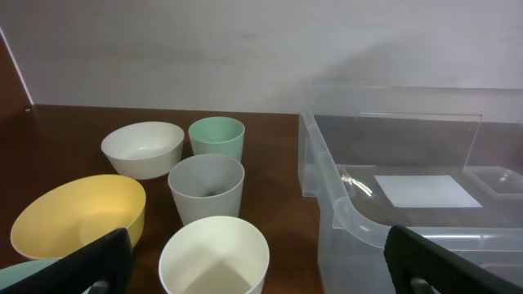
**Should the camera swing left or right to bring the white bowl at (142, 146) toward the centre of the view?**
Left

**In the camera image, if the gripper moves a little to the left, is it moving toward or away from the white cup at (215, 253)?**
Toward

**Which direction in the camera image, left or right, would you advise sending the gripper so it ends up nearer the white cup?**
Left

